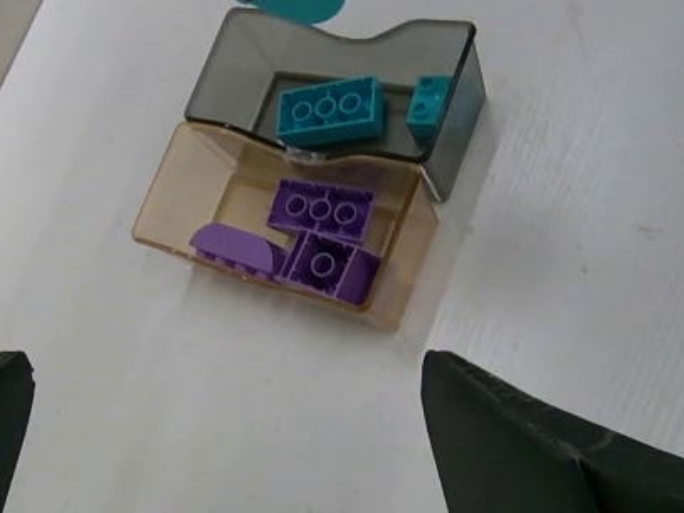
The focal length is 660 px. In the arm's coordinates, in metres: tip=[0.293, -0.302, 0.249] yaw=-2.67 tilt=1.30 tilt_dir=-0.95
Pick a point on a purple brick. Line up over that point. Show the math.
Purple brick: at (330, 209)
Spot straight below the gripper: (445, 467)
Gap right in the image ≈ -0.044 m
Gap up in the image ≈ 0.146 m
Image right, in the arm's axes = (cos(yaw), sin(yaw)) = (cos(-2.67), sin(-2.67)) = (-0.891, -0.454)
Image up, in the arm's axes = (-sin(yaw), cos(yaw)) = (0.454, -0.891)
Move = gap right · image right + gap up · image up = -0.044 · (-0.891, -0.454) + 0.146 · (0.454, -0.891) = (0.105, -0.110) m
Target = tip + move = (0.293, -0.302) + (0.105, -0.110) = (0.398, -0.412) m
Distance to move = √(0.105² + (-0.110)²) = 0.152 m
Lined up before the move (within 0.02 m)? 0.152 ≥ 0.02, so no
